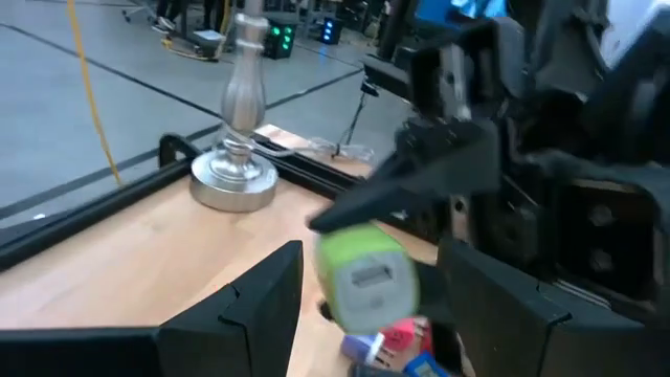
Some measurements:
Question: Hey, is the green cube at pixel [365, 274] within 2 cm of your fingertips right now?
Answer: yes

